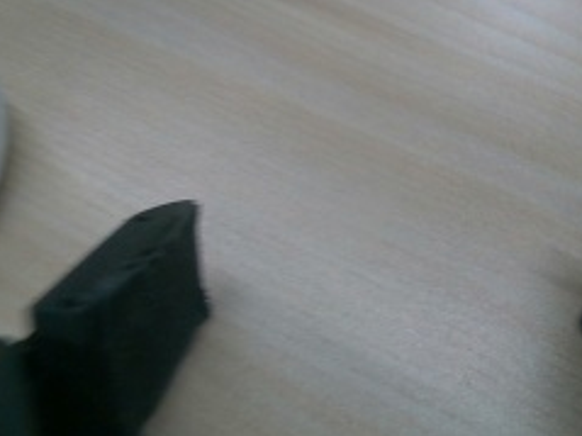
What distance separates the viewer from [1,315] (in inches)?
4.34

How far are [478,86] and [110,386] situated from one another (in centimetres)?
10.3

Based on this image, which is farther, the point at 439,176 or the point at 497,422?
the point at 439,176

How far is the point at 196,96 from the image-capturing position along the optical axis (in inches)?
5.12

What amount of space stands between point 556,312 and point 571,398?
0.62 inches

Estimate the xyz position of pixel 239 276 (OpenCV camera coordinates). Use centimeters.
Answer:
(-1.0, 1.2, 10.9)

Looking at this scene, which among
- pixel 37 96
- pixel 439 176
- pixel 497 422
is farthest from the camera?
pixel 37 96

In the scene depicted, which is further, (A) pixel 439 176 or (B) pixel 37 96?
(B) pixel 37 96

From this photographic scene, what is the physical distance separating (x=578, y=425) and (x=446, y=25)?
0.322 feet

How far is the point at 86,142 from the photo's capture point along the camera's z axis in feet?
0.416

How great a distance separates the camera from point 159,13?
0.471 feet

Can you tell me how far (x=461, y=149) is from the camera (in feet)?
0.383

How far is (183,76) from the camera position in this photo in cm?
13.3

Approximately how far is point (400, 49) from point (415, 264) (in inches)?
2.28

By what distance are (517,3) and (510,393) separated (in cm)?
10.2

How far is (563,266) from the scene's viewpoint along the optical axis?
0.337 ft

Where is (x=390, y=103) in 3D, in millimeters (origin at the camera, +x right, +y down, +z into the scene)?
(24, -27, 124)

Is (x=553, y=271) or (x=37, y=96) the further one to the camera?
(x=37, y=96)

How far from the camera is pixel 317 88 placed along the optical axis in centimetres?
12.8

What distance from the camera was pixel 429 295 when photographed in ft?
0.338

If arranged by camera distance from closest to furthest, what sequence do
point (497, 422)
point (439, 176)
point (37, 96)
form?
point (497, 422) < point (439, 176) < point (37, 96)

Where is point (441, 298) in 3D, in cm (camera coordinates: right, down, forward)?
(3.0, 1.6, 10.3)

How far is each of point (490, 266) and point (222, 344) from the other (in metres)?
0.055
